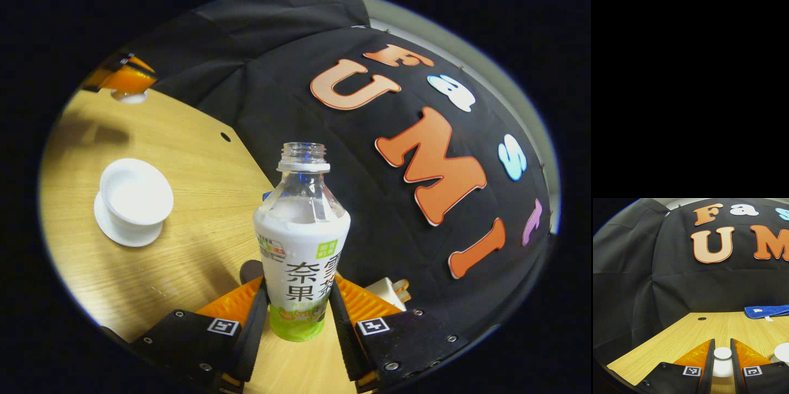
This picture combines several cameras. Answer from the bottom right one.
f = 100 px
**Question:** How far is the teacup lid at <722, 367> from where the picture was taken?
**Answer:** From the viewpoint of this photo, the teacup lid at <722, 367> is 7.6 centimetres away.

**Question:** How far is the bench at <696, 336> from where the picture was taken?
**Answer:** From the viewpoint of this photo, the bench at <696, 336> is 39.4 centimetres away.

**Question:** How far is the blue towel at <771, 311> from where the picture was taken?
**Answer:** From the viewpoint of this photo, the blue towel at <771, 311> is 46.9 centimetres away.

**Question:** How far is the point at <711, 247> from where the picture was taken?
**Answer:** From the viewpoint of this photo, the point at <711, 247> is 63.9 centimetres away.

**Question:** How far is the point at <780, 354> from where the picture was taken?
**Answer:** From the viewpoint of this photo, the point at <780, 354> is 10.9 centimetres away.

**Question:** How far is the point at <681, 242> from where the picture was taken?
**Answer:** From the viewpoint of this photo, the point at <681, 242> is 72.3 centimetres away.

